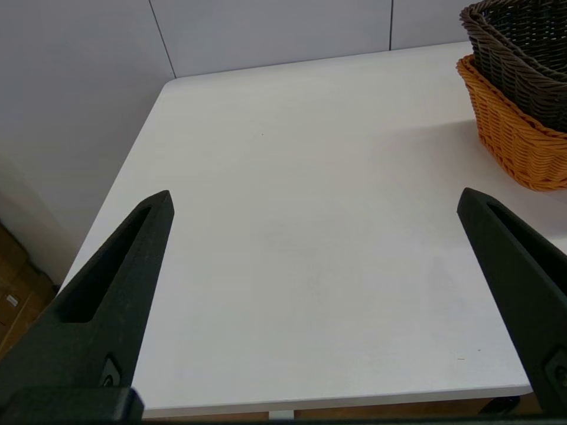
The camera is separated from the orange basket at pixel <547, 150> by 32.7 centimeters.
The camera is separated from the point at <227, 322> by 32.6 centimeters.
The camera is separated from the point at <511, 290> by 9.2 centimeters.
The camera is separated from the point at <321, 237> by 38.3 centimeters.
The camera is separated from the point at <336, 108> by 55.9 centimeters.
